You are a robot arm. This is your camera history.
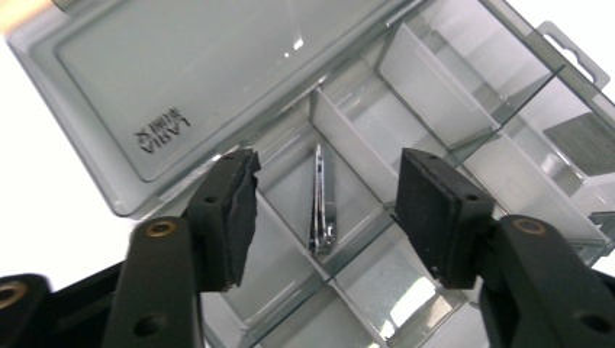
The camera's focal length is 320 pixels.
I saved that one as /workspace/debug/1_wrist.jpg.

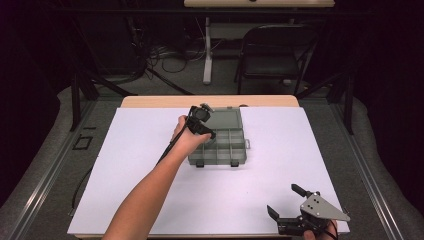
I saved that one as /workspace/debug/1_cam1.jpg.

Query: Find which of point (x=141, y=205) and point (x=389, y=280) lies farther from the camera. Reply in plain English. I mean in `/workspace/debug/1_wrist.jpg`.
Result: That's point (x=389, y=280).
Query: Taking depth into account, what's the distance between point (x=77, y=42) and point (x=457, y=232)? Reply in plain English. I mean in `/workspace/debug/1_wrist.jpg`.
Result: That's roughly 206 mm.
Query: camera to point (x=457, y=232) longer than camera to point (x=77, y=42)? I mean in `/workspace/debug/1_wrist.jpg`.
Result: Nope.
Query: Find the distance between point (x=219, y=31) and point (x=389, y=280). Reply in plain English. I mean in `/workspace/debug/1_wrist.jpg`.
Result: That's roughly 162 mm.
